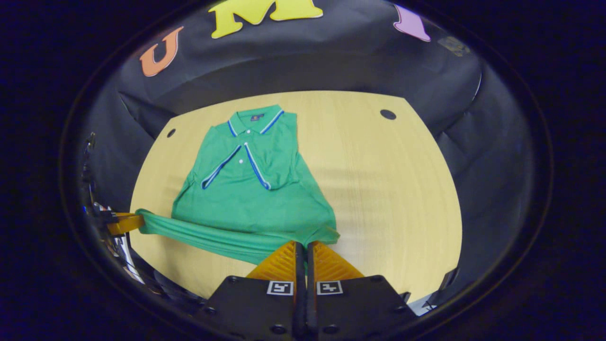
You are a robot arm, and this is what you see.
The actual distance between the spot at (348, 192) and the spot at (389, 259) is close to 175mm.
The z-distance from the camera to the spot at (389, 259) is 206mm.
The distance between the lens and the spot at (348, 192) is 283mm.
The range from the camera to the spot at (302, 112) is 420mm.
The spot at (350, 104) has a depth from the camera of 429mm.
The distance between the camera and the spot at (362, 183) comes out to 289mm.
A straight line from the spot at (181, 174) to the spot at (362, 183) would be 477mm long.
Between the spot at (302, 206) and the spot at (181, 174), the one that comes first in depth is the spot at (302, 206).
